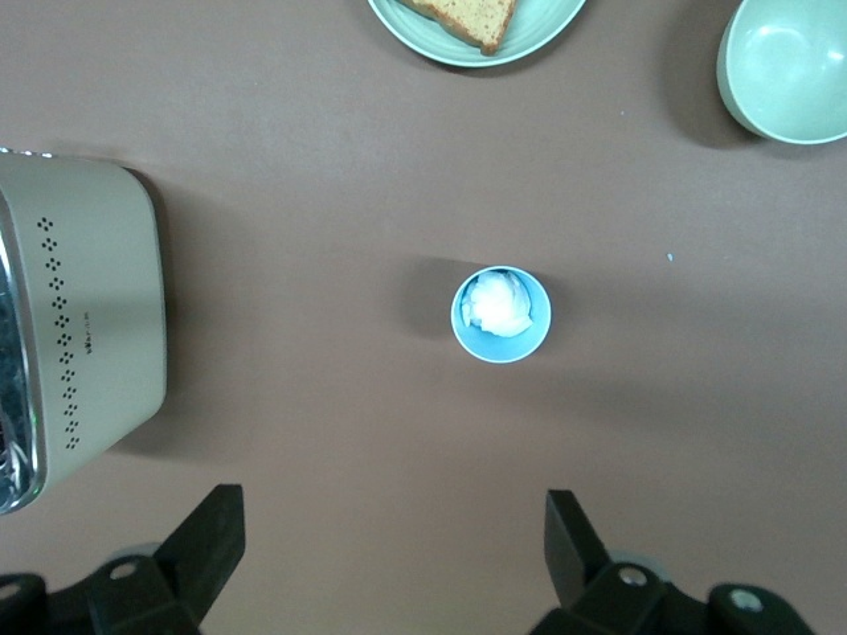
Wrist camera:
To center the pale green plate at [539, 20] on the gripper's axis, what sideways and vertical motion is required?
right 10.0 centimeters, up 28.5 centimeters

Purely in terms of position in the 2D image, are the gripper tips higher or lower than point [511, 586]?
higher

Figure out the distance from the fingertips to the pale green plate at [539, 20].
about 40.9 centimeters

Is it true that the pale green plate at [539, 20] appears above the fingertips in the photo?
yes

